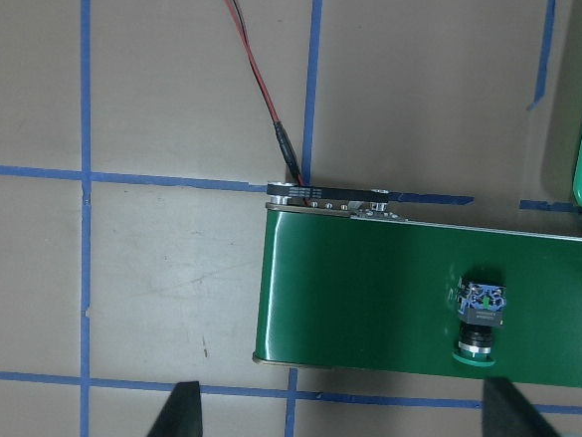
Please estimate how far the spot at pixel (93,101) lies from the spot at pixel (227,113).
a. 14 cm b. 7 cm
Answer: a
Please estimate how far the spot at pixel (450,265) lies from the spot at pixel (432,310).
a. 9 cm b. 19 cm c. 2 cm d. 5 cm
Answer: d
Please estimate how far the spot at pixel (415,126) lies from the spot at pixel (238,250).
a. 37 cm b. 15 cm c. 24 cm d. 57 cm
Answer: c
Can you tell how far the spot at pixel (93,101) is from the camera?
a. 88 cm b. 50 cm c. 275 cm d. 156 cm
Answer: b
How far into the scene is the spot at pixel (415,126), counting from the camera?
a. 50 cm b. 87 cm
Answer: a
Which would the camera see as farther away: the spot at pixel (450,265) or the spot at pixel (238,250)?
a. the spot at pixel (450,265) b. the spot at pixel (238,250)
Answer: b
Is distance camera to the spot at pixel (432,310) smaller than 84 cm?
a. No b. Yes
Answer: b
